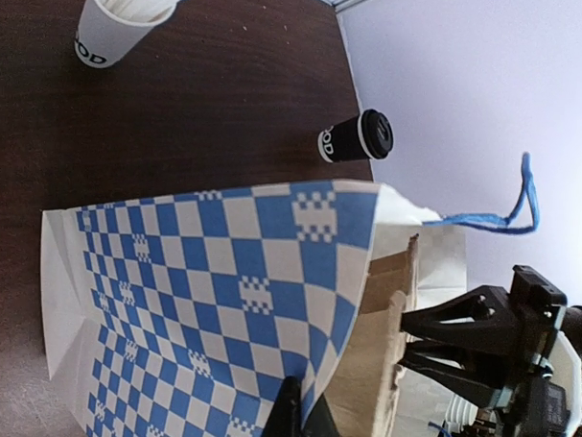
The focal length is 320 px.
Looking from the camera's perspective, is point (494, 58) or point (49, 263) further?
point (494, 58)

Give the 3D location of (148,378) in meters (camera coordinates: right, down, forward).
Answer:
(-0.087, 0.096, 0.166)

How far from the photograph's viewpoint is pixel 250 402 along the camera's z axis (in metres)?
0.116

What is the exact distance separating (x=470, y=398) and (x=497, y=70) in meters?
0.657

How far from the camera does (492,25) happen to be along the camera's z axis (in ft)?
1.705

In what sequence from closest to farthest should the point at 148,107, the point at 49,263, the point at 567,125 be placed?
1. the point at 49,263
2. the point at 148,107
3. the point at 567,125

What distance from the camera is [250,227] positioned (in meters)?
0.094

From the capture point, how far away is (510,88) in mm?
531

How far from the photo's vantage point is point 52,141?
257 mm

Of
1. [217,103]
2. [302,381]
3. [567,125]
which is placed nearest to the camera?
[302,381]

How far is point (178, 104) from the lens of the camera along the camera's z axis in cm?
37.4

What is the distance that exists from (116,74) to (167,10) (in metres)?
0.110

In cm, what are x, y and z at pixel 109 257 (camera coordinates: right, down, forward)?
(-10.9, 2.3, 17.3)

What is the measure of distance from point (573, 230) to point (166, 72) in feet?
2.578

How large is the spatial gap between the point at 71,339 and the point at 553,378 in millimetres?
405

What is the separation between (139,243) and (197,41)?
371mm

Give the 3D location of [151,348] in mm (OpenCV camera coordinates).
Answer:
(-83, 76, 169)

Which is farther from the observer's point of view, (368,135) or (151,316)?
(368,135)

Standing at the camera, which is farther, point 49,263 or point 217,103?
point 217,103

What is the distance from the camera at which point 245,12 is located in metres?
0.470

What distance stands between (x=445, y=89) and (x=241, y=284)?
0.706m

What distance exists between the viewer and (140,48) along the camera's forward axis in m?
0.332

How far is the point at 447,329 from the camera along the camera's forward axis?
0.553 ft
